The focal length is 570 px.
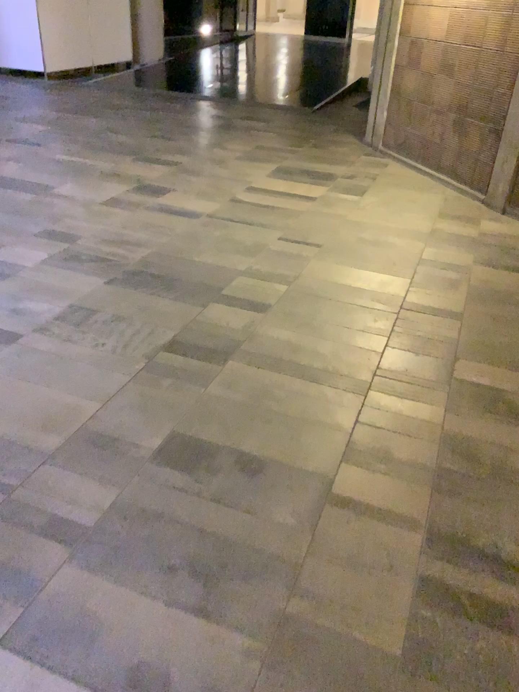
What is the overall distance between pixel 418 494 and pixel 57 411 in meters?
1.32

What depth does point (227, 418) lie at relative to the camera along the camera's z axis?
2.14 m

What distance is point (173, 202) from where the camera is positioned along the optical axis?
13.8ft

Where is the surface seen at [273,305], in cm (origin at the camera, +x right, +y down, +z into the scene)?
(7, -17, 293)

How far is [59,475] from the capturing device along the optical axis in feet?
6.06

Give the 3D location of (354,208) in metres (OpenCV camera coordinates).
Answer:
(0.73, -0.99, 4.36)

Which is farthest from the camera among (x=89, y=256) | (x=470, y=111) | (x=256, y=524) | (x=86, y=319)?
(x=470, y=111)

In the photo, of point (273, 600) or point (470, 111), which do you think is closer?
point (273, 600)

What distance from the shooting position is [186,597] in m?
1.50

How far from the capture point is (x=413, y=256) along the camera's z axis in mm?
3598

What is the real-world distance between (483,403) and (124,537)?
1471 millimetres

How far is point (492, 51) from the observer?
4262 mm

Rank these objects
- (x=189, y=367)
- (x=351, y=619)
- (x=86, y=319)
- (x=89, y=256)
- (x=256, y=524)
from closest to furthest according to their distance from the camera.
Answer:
(x=351, y=619) → (x=256, y=524) → (x=189, y=367) → (x=86, y=319) → (x=89, y=256)

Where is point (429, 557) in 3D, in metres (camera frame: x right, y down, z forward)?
(0.49, 0.63, 1.65)

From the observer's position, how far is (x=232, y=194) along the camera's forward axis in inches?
176

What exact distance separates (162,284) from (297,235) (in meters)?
1.12

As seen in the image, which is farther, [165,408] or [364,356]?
[364,356]

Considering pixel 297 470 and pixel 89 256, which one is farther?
pixel 89 256

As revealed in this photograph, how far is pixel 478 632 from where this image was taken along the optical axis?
4.80 feet

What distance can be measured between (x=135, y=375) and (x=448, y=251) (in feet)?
7.60

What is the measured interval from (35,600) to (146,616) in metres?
0.29

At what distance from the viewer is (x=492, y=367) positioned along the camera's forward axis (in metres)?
2.51

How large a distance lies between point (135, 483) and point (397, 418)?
101cm
